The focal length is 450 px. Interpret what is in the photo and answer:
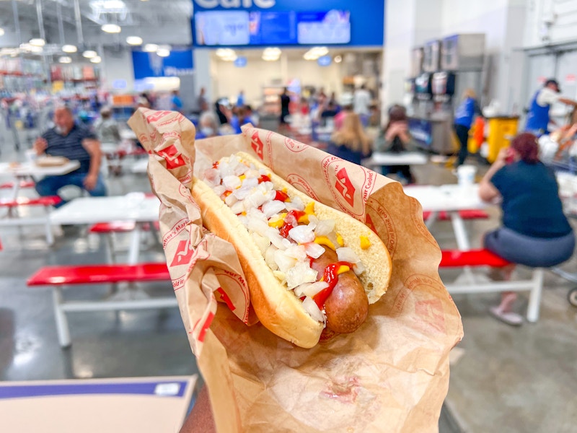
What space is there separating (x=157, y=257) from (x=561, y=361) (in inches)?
164

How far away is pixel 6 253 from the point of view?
18.7 feet

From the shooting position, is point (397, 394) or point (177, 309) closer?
point (397, 394)

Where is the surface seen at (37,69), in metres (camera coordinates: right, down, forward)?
(-9.05, -5.29, 16.14)

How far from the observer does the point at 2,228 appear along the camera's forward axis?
22.4ft

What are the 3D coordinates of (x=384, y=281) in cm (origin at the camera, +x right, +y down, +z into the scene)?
(30, 21, 141)

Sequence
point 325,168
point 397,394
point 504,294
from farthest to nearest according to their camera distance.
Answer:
point 504,294 → point 325,168 → point 397,394

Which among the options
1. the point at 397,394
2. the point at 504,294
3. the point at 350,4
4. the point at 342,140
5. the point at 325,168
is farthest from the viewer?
the point at 350,4

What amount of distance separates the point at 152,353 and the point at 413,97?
39.6 feet

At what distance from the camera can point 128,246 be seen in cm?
584

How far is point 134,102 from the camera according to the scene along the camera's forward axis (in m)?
15.8

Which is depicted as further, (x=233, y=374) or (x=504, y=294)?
(x=504, y=294)

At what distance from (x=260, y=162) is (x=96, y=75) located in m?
19.0

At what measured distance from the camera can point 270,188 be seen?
2021 millimetres

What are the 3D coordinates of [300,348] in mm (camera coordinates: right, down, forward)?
(37, 414, 1411)

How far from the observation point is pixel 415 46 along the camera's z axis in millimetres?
13305

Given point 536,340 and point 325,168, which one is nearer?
point 325,168

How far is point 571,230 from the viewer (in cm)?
352

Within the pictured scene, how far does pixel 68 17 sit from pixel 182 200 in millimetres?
23157

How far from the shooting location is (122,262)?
526 cm

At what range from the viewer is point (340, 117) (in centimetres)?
745

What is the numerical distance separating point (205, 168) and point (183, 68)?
1684 centimetres

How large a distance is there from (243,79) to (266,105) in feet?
15.2
